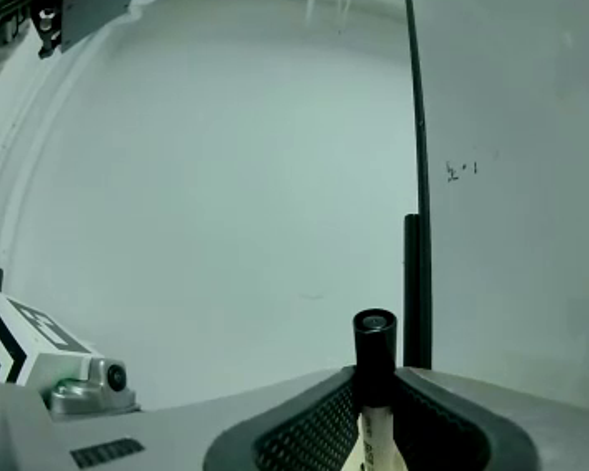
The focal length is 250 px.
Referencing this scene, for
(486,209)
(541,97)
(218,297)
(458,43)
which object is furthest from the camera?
(218,297)

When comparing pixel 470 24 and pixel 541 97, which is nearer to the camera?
pixel 541 97

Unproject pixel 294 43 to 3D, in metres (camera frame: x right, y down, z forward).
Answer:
(-0.082, -1.452, 1.690)

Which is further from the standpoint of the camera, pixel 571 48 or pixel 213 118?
pixel 213 118

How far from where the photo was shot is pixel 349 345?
49.80 inches

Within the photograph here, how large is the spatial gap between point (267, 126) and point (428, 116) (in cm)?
142.8

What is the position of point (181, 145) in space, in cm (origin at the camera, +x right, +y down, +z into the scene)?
(-70.6, -53.9, 151.8)

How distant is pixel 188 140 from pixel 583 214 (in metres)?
1.755

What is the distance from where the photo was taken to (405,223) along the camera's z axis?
271 millimetres

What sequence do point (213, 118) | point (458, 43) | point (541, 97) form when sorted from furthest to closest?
point (213, 118) → point (458, 43) → point (541, 97)

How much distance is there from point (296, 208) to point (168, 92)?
48.37 inches

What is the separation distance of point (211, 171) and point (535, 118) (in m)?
1.541

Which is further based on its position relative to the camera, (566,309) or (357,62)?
(357,62)

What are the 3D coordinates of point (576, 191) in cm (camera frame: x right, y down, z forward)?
(14.4, -2.5, 7.7)

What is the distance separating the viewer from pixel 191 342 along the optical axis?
1.297 metres

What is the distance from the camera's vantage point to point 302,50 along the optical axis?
1.677 m

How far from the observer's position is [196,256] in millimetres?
1384

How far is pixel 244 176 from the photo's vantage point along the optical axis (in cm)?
146.8

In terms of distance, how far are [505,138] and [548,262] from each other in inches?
3.90

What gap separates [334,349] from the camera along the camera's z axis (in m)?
1.265

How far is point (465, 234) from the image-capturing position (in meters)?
0.174

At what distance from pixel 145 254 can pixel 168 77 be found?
1.222m

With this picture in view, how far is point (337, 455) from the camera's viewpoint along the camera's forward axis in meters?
0.082
